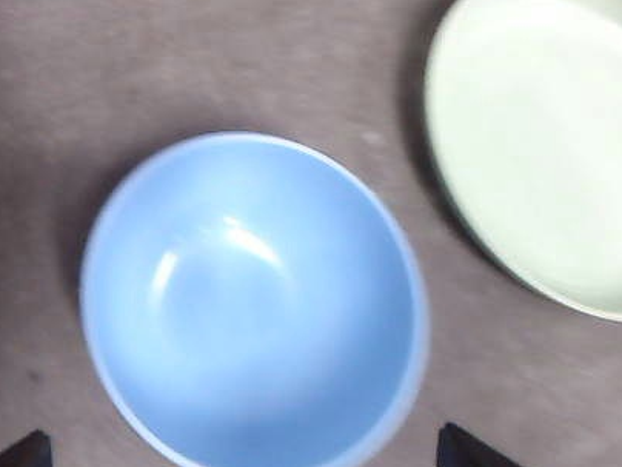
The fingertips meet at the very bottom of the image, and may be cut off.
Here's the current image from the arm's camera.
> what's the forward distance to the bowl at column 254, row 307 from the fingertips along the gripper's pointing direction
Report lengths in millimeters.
184 mm or so.
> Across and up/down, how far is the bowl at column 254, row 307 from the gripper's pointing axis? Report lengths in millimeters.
It's 2 mm to the right and 50 mm down in the gripper's frame.
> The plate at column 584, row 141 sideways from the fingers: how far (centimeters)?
19.0 cm to the right.
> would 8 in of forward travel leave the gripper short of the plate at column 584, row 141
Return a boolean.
true
